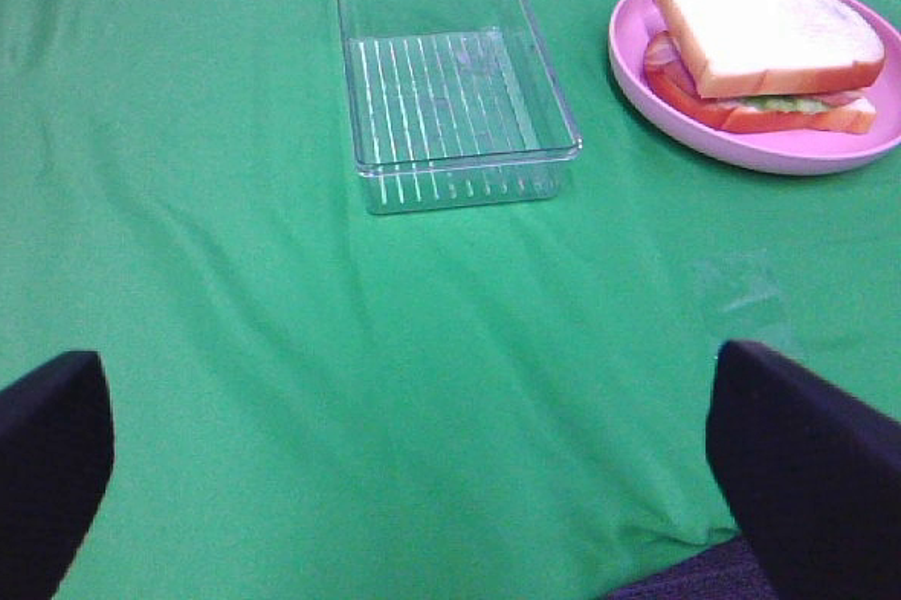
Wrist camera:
The fingertips would draw even with the sandwich after a forward move of 38.0 centimeters.
With respect to the fingers, the sandwich is located on the right.
